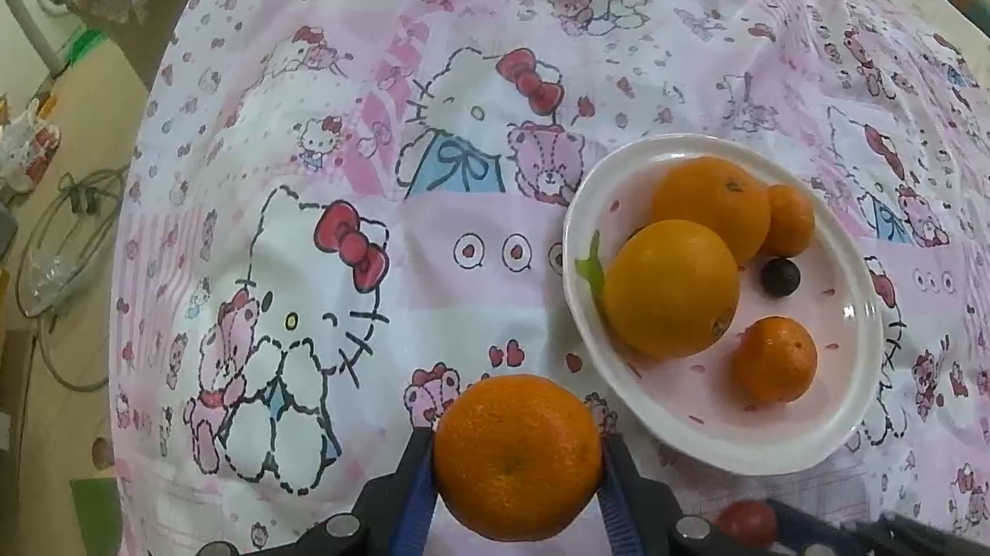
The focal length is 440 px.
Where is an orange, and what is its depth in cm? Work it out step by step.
Location: (515, 445)
Edges: (432, 462), (601, 453)
Apparent span = √((601 − 432)² + (462 − 453)²) = 169 px
Actual span ≈ 4.1 cm
Depth = focal length × actual span / apparent span = 440 × 4.1 / 169 = 10.7 cm
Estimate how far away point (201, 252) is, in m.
0.196
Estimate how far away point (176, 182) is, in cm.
21.4
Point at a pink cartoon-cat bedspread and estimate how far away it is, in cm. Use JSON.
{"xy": [395, 78], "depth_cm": 23.6}
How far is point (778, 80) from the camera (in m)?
0.290
